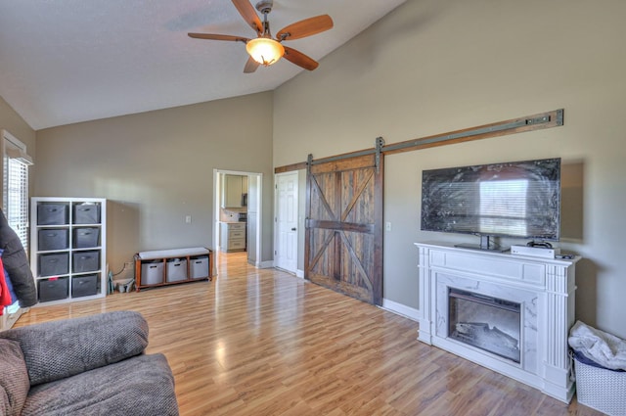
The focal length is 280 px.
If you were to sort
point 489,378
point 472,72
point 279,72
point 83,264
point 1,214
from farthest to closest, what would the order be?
1. point 279,72
2. point 83,264
3. point 472,72
4. point 489,378
5. point 1,214

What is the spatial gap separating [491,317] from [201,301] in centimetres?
365

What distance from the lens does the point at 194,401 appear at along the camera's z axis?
2.08 metres

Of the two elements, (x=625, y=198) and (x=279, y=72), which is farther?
(x=279, y=72)

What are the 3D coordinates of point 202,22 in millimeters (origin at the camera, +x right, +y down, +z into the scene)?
(-1086, -1835, 2812)

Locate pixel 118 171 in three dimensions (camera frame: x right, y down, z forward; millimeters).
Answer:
(-3283, -612, 4816)

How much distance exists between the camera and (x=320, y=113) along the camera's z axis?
17.0ft

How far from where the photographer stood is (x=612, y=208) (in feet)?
7.42

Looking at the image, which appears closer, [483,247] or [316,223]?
[483,247]

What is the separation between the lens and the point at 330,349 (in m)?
2.83

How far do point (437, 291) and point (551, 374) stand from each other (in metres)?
1.02

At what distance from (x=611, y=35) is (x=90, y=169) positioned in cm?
645

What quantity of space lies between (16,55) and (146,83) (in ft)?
4.87

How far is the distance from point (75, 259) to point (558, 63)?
617 centimetres

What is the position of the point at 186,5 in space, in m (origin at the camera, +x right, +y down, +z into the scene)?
(-1.07, -1.70, 2.40)

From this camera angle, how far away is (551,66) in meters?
2.56

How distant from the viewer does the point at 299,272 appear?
5633mm

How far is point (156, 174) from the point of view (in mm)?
5137

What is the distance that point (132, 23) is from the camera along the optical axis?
2326mm

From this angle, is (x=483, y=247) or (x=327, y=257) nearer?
(x=483, y=247)

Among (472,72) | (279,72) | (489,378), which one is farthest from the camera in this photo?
(279,72)

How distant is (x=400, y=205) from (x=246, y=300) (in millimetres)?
2616

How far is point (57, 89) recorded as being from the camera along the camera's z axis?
118 inches
